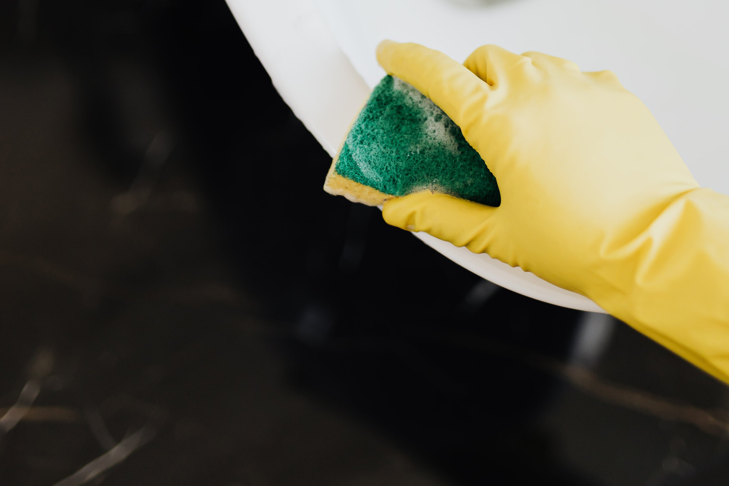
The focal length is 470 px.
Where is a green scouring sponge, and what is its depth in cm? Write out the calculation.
Location: (407, 151)
Edge pixels: (344, 140), (495, 181)
Apparent span = √((495 - 344)² + (181 - 140)²) = 156 px
Real span ≈ 8.3 cm
Depth = focal length · real span / apparent span = 470 · 8.3 / 156 = 25.0 cm
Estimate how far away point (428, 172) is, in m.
0.247
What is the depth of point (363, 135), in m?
0.238
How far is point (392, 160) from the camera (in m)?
0.242
